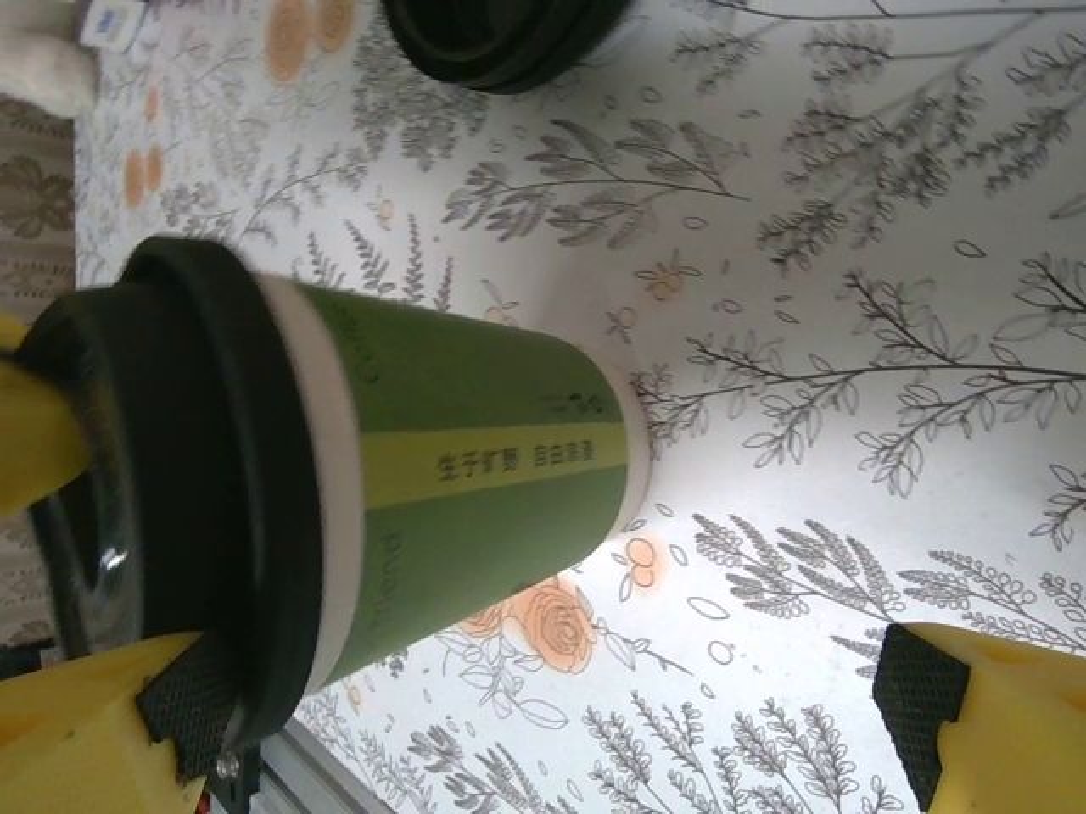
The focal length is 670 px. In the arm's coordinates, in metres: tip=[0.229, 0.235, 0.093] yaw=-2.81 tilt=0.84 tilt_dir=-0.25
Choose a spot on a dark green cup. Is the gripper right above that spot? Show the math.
Dark green cup: pixel (475, 492)
Going straight down, the gripper lands at: (794, 552)
Gap right in the picture ~ -0.028 m
Gap up in the picture ~ 0.020 m
Picture right, in the arm's axes = (cos(yaw), sin(yaw)) = (cos(-2.81), sin(-2.81)) = (-0.946, -0.326)
Picture up, in the arm's axes = (-sin(yaw), cos(yaw)) = (0.326, -0.946)
Move = gap right * picture right + gap up * picture up = -0.028 * (-0.946, -0.326) + 0.020 * (0.326, -0.946) = (0.033, -0.010) m
Goal = tip + move = (0.229, 0.235) + (0.033, -0.010) = (0.262, 0.225) m
Distance to move = sqrt(0.033**2 + (-0.010)**2) = 0.034 m
Lined up (within 0.02 m)? 0.034 >= 0.02, so no
